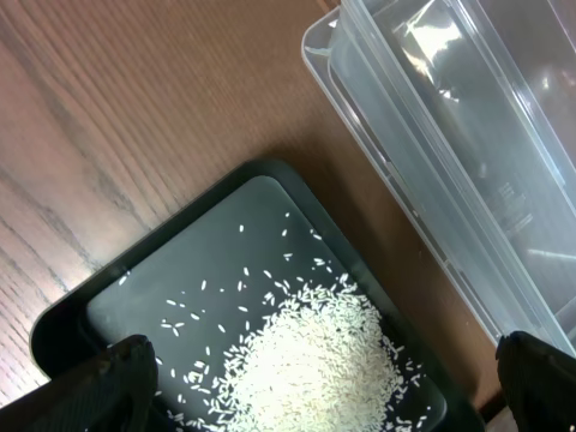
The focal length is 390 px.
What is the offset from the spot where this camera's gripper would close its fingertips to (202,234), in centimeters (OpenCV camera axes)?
(-6.7, -2.1, 18.3)

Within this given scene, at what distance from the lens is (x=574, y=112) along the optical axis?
0.31 meters

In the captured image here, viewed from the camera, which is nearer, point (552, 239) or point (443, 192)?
point (443, 192)

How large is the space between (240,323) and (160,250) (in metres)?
0.08

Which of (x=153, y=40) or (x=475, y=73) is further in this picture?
(x=475, y=73)

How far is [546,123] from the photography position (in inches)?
12.01

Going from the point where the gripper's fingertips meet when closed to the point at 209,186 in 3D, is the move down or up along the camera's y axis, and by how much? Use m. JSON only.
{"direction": "up", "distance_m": 0.055}

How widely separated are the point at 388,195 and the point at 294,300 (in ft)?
0.35

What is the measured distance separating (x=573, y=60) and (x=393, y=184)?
19.5 cm

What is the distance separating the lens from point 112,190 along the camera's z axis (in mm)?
272

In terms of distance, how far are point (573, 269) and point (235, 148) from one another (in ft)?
0.98

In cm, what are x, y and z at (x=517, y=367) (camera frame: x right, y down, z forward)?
(5.2, 3.4, 8.3)

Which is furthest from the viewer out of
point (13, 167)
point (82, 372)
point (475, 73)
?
point (475, 73)

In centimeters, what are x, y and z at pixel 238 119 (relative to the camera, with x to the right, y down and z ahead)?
(-3.4, -6.8, 27.8)

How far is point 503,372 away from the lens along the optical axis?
0.298ft

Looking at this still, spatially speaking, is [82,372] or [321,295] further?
[321,295]

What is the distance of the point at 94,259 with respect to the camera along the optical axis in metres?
0.27

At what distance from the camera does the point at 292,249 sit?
11.23 inches

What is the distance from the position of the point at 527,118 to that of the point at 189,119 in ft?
0.87

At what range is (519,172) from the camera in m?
0.30

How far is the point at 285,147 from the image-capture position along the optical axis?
0.928 ft

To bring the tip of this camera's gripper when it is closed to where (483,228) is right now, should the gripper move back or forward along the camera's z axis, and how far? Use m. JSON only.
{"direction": "forward", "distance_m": 0.108}

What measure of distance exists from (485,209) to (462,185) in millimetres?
18

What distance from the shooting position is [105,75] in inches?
10.54

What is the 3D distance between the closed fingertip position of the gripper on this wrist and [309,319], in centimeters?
20.0

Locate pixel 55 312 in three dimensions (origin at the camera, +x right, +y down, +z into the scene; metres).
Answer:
(-0.141, 0.059, 0.251)

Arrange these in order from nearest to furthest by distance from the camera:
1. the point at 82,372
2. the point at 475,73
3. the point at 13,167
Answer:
the point at 82,372
the point at 13,167
the point at 475,73
